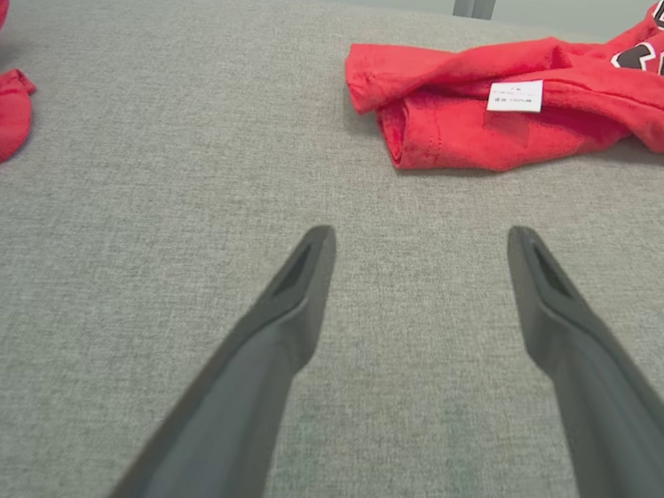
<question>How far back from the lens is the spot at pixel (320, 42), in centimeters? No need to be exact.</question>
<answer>Approximately 30 centimeters.</answer>
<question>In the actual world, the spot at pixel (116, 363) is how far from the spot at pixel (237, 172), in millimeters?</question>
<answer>That's roughly 93 millimeters.</answer>
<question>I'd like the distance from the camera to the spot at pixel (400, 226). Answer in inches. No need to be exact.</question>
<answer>That's 7 inches.</answer>
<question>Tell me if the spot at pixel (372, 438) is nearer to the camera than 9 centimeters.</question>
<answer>Nope</answer>
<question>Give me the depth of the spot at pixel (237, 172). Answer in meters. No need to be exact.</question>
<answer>The spot at pixel (237, 172) sits about 0.21 meters away.</answer>
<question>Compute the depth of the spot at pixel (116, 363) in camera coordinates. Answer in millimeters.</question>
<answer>About 156 millimeters from the camera.</answer>
